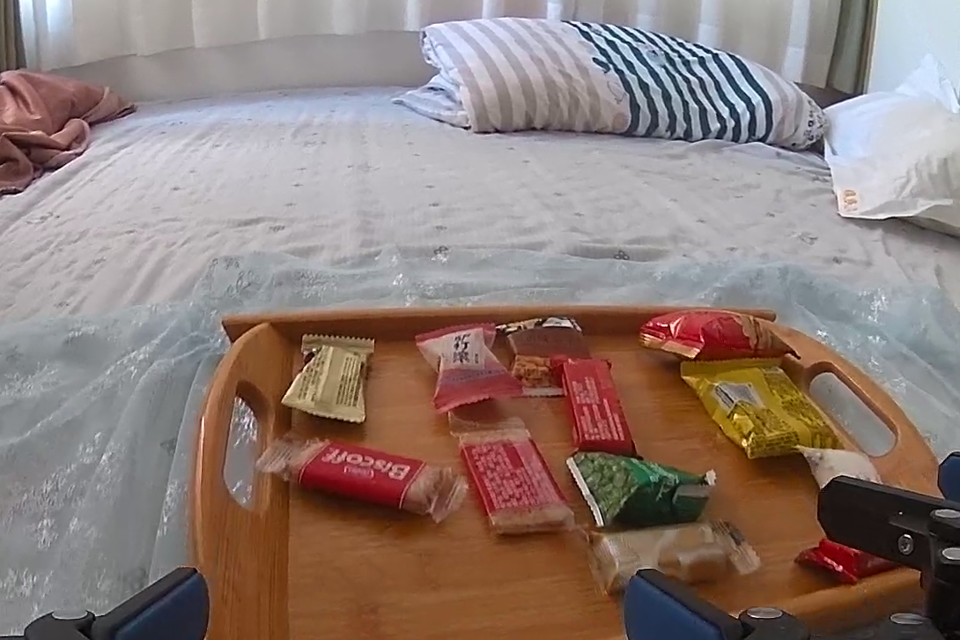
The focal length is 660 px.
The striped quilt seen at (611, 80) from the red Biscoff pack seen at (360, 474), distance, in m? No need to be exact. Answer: About 1.11 meters
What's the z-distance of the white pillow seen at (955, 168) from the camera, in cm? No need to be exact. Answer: About 73 centimeters
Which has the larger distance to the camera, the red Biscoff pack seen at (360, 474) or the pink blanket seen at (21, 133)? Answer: The pink blanket
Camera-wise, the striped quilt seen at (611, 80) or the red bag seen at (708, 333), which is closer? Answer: The red bag
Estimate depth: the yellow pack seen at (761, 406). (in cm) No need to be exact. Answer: About 33 centimeters
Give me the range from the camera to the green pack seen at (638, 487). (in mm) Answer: About 255 millimeters
